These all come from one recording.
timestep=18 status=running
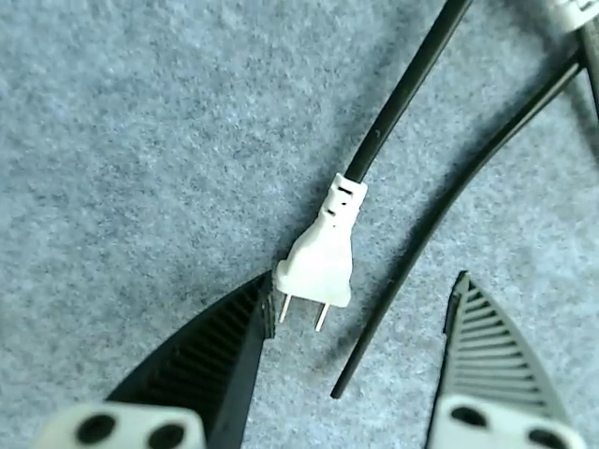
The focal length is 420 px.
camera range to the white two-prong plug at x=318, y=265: 12.6 cm.
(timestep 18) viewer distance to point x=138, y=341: 15.0 cm.
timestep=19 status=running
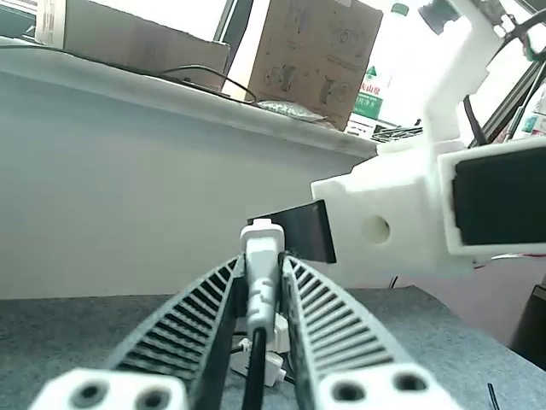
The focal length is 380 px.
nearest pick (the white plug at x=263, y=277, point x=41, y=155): The white plug at x=263, y=277.
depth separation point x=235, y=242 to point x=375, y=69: 9.4 cm.
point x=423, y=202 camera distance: 13.4 cm.
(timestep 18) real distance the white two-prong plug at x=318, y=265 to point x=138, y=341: 7.4 cm.
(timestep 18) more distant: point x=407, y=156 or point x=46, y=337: Point x=46, y=337.
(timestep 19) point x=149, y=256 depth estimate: 49.7 cm.
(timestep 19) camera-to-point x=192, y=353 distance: 8.7 cm.
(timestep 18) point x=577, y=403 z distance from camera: 16.2 cm.
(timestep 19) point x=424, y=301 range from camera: 75.6 cm.
